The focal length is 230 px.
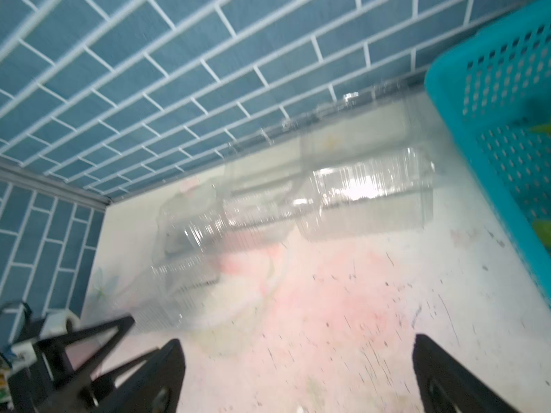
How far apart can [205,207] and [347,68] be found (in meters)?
0.363

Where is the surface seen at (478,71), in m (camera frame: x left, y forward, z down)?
(-0.228, 0.248, -0.141)

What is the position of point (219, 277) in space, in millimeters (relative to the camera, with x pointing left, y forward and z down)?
(100, 429, 122)

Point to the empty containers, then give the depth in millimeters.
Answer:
[362, 192], 350 millimeters

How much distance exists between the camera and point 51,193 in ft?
2.078

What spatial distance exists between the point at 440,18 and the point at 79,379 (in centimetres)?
54.8

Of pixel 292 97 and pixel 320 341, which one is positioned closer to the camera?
pixel 320 341

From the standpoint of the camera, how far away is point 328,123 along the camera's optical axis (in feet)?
1.393

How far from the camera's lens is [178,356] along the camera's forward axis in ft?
0.299

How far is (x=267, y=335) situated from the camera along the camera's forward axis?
0.349 m

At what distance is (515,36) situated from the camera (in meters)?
0.225

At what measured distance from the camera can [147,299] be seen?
49.8cm

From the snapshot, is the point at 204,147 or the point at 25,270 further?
the point at 25,270

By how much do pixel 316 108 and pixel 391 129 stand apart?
139mm

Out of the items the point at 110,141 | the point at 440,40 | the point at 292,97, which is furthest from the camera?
the point at 110,141

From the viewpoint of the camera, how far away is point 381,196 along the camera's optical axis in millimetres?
335

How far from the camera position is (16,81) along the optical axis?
38.6 centimetres
